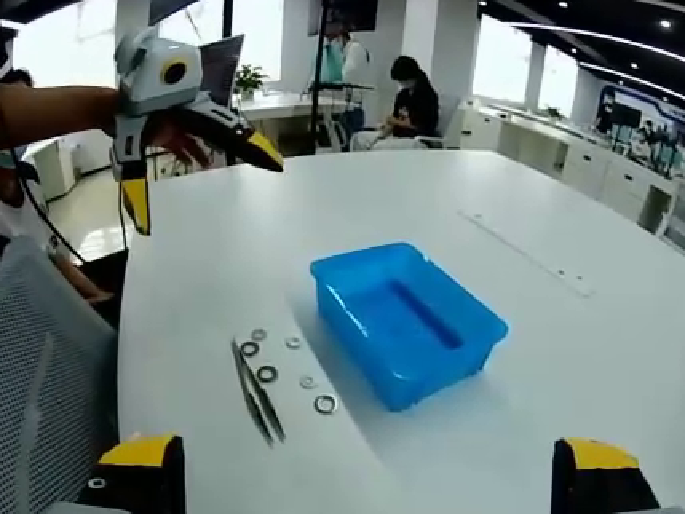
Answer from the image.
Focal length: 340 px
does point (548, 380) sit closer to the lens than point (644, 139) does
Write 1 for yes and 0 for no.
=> 1
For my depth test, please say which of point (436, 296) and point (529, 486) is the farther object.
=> Point (436, 296)
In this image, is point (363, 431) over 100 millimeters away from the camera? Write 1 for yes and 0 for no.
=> 1
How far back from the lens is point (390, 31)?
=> 3894 millimeters
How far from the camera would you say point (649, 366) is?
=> 272 millimeters
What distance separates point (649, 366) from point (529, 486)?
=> 259 millimeters
